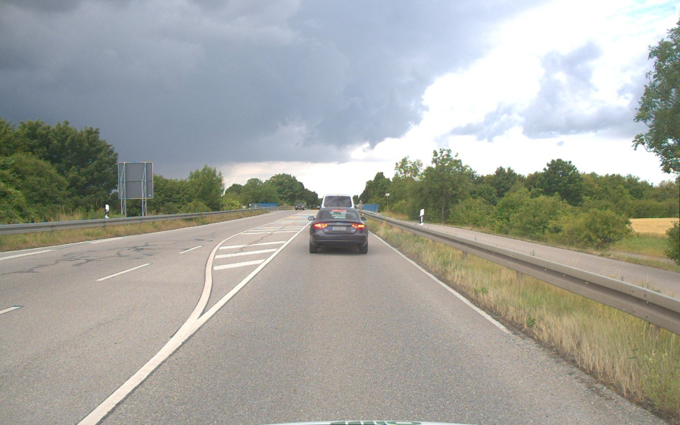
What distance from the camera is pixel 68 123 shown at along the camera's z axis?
1872 inches

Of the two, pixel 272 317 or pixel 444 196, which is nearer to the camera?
pixel 272 317

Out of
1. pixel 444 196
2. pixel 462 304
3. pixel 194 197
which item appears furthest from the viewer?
pixel 194 197

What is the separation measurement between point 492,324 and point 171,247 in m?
14.2

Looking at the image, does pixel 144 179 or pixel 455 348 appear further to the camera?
pixel 144 179

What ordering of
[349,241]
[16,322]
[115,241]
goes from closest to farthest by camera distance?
[16,322] → [349,241] → [115,241]

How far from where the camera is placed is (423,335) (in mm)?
6670

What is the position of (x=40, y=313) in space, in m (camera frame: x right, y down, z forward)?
(-4.11, 1.34, 7.72)

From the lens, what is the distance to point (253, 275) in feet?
39.4

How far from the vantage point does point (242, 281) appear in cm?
1101

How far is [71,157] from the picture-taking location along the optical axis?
154 ft

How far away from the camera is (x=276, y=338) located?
6.56m

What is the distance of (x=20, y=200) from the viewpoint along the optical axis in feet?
108

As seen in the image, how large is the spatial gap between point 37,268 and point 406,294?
863 cm

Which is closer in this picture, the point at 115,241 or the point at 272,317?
the point at 272,317

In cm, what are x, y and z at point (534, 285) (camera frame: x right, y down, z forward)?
(301, 117, 912)

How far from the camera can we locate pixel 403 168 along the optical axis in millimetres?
61894

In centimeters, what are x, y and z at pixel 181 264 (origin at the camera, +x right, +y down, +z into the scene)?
(-410, 130, 1424)

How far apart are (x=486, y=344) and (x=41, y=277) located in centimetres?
923

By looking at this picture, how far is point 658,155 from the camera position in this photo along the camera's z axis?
14.9 metres

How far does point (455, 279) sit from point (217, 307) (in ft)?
16.3

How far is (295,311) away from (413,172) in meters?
56.8

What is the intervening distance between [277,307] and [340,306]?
3.05 ft
